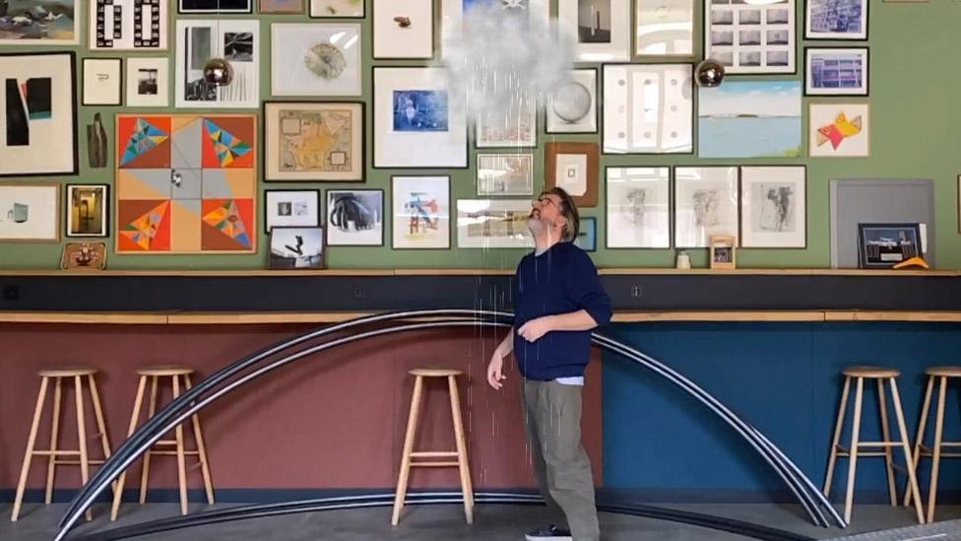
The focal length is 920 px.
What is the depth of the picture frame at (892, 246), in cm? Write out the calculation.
Endpoints: (857, 246), (922, 245)
True size ≈ 35.9 cm
Size in the image = √((922 − 857)² + (246 − 245)²) = 65 px
Distance from the camera = focal length × true size / size in the image = 920 × 35.9 / 65 = 508.1 cm
